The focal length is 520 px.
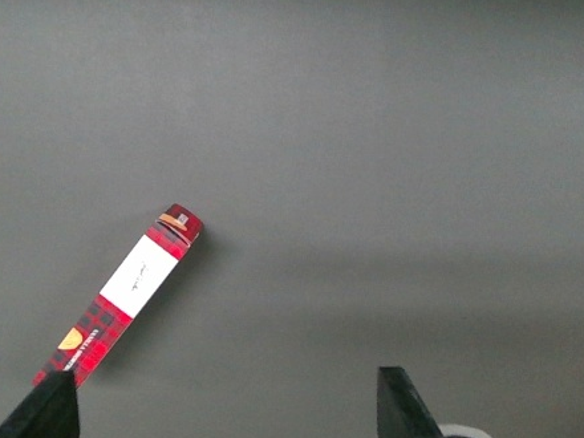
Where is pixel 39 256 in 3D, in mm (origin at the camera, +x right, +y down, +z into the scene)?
(-275, 41, 545)

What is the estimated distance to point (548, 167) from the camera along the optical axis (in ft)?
1.851

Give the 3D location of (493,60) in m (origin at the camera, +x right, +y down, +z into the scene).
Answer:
(0.207, -0.164, 0.540)

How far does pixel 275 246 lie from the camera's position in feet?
1.833

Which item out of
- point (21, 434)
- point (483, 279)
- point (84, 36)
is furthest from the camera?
point (483, 279)

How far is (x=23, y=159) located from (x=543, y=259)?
0.572 metres

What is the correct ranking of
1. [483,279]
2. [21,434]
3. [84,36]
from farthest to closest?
[483,279] > [84,36] > [21,434]

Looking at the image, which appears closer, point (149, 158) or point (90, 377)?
point (149, 158)

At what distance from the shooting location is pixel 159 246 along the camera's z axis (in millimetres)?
484

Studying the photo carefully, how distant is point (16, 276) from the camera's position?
0.547 meters

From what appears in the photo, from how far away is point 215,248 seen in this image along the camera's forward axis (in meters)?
0.555

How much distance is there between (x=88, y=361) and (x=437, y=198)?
40.7 cm

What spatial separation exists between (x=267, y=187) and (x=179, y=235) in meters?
0.109

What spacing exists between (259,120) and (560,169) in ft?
1.070

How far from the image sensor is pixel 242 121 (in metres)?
0.535

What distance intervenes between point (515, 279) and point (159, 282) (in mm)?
384

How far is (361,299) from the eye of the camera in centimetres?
57.5

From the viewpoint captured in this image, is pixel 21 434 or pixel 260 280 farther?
pixel 260 280

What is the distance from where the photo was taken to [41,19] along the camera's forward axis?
50.6 centimetres

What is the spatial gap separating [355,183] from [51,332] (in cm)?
37.8

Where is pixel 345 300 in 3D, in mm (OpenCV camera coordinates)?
(58, 90, 574)

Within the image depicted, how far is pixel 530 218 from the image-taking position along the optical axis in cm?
57.2

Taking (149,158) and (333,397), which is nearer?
(149,158)
